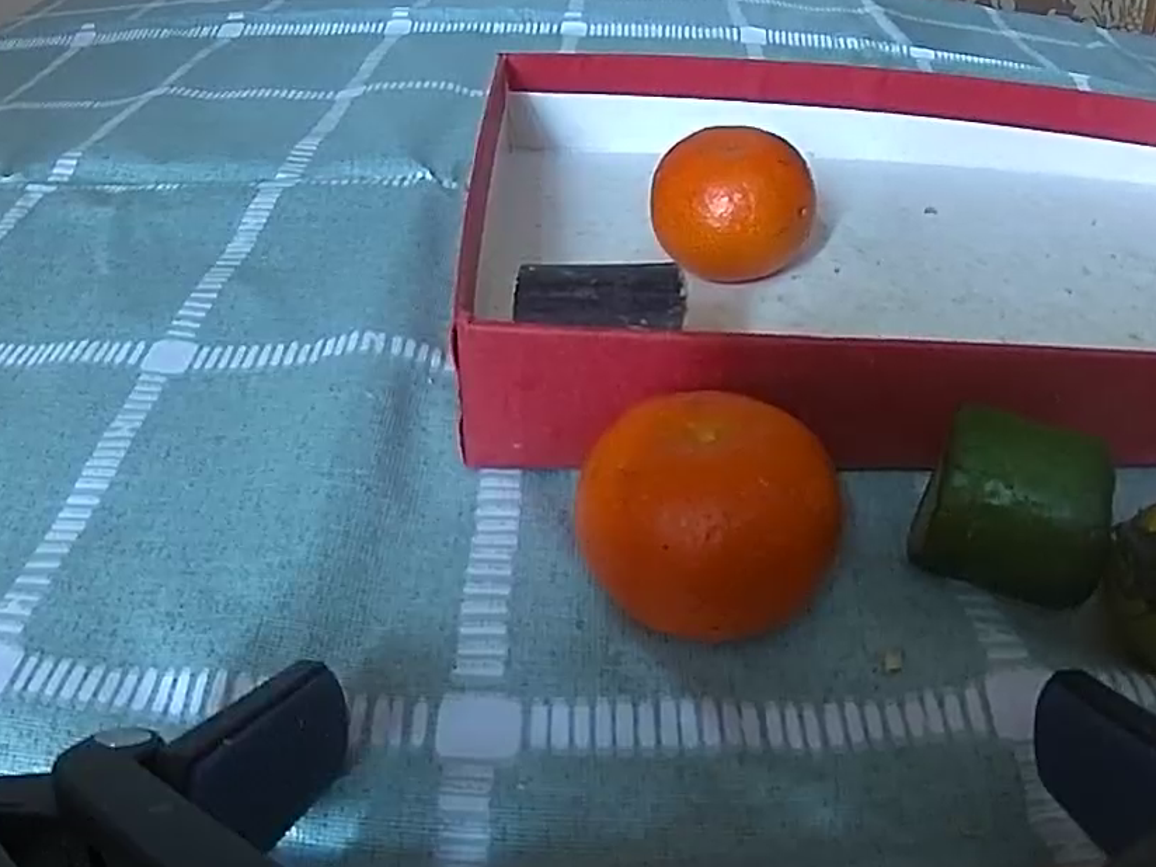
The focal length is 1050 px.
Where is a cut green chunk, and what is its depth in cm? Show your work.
Position in the image: (1013, 514)
Edges: (994, 591), (1043, 424)
Apparent span = √((1043 − 994)² + (591 − 424)²) = 174 px
Actual span ≈ 3.1 cm
Depth = focal length × actual span / apparent span = 1050 × 3.1 / 174 = 18.7 cm
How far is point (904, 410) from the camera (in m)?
0.20
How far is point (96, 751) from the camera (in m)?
0.09
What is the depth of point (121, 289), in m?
0.25
